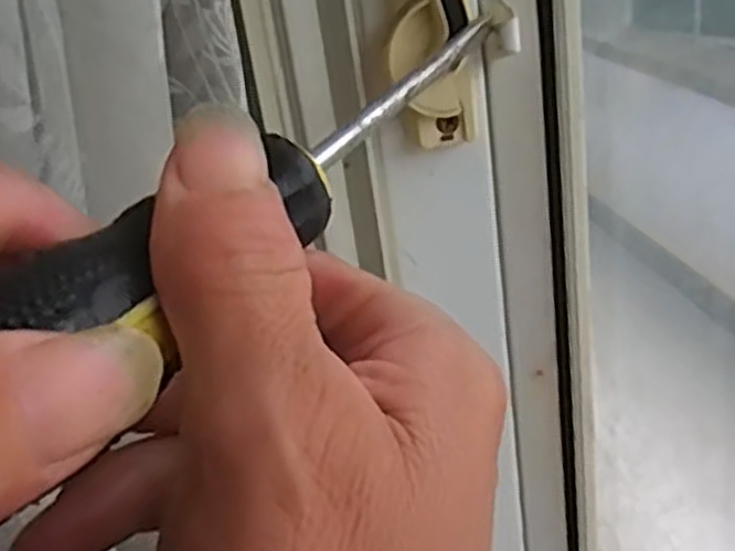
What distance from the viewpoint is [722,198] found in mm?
2670

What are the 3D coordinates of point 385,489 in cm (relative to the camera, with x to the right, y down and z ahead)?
(0.3, 3.3, 13.0)

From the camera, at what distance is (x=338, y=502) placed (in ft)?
0.416

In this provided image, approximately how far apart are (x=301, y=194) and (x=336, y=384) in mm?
58

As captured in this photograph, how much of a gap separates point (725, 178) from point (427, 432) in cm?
276.7

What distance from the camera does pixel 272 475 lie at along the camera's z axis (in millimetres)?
123

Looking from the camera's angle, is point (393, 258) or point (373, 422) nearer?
point (373, 422)

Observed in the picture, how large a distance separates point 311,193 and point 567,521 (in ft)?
0.733

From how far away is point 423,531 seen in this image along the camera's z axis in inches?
5.24

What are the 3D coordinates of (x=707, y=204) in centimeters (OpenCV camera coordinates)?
(110.8, -22.9, 274.4)

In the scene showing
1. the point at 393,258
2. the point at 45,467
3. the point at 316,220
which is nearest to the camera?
the point at 45,467

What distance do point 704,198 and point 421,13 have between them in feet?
9.028

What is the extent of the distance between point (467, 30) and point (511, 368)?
0.438 ft

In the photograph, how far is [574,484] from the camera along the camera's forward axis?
0.336m

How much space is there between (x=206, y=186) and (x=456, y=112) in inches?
5.15

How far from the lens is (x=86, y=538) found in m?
0.167

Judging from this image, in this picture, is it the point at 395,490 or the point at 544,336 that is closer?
the point at 395,490

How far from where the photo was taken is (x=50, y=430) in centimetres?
11.9

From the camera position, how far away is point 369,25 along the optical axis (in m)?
0.262

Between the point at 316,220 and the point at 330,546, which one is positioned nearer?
the point at 330,546

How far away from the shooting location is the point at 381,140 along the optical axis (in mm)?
273

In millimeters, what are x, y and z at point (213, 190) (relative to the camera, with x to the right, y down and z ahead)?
(-26, -15, 150)

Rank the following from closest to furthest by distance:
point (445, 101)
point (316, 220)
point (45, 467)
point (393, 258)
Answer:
point (45, 467) < point (316, 220) < point (445, 101) < point (393, 258)
